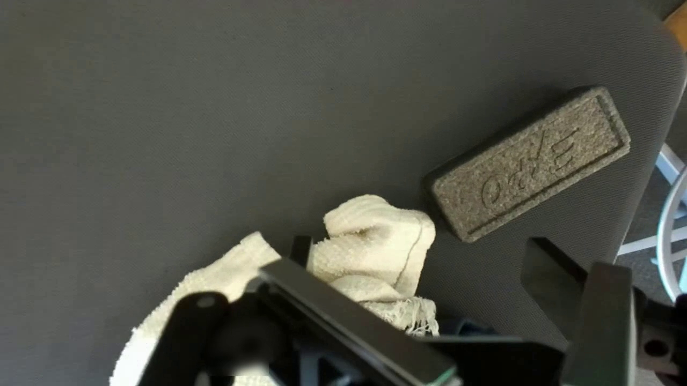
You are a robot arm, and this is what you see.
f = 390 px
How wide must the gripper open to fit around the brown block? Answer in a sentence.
In reality, the brown block is 0.050 m wide.
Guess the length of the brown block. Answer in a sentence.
The actual length of the brown block is close to 0.130 m.
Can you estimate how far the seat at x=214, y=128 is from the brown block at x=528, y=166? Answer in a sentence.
The distance separating the brown block and the seat is roughly 0.204 m.
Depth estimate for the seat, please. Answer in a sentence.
The seat lies at roughly 0.251 m from the camera.
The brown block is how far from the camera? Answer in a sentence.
The brown block is at a depth of 0.256 m.
